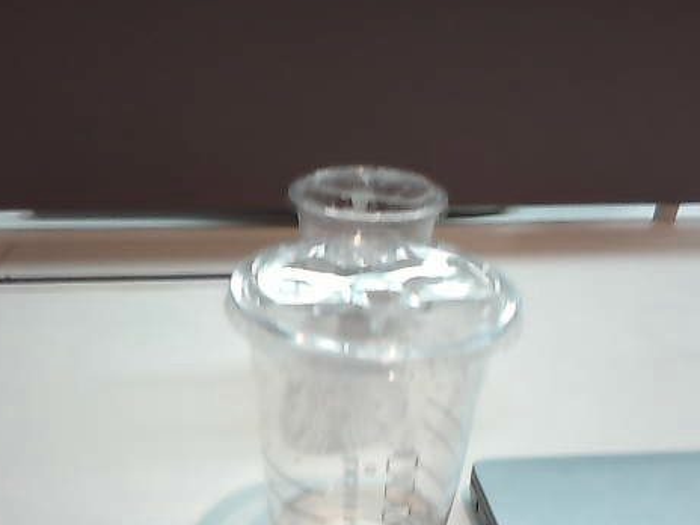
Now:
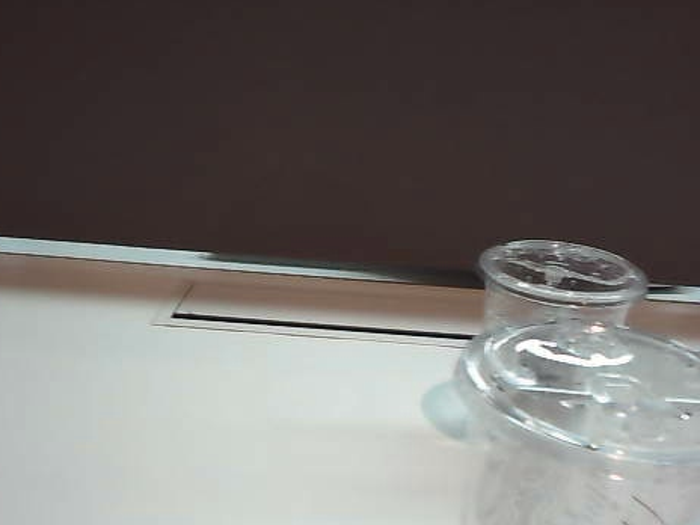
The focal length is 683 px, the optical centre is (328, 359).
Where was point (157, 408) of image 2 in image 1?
out of view
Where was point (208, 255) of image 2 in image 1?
[27, 214]
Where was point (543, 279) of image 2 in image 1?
[350, 204]
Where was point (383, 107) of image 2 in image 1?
[193, 39]
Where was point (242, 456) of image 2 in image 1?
[65, 418]
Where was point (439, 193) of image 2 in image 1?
[264, 129]
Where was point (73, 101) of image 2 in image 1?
out of view
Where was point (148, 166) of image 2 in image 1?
out of view
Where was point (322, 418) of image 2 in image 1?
[154, 369]
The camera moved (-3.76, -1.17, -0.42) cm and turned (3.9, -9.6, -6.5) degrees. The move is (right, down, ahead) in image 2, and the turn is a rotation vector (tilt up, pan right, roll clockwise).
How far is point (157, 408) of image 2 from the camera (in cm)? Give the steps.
Same point in image 1: out of view, so can't triangulate
Depth by eye ≈ 49.0 cm
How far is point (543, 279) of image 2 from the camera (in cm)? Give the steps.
Same point in image 1: (350, 204)
Lens distortion: small
Without the rotation = (350, 204) rotated by (-3.9, 9.6, 6.5) degrees = (480, 259)
Parallax in x = 480 - 543 = -63 px
Pixels from centre = 480 - 328 = 152 px
Depth = (focal length * move right - pixels from centre * move ahead) / parallax = (683 * (-3.76) - 152 * (-0.42)) / (-63) = (-2568.08 - (-63.84)) / (-63) = -2504.24 / (-63) = 39.7 cm
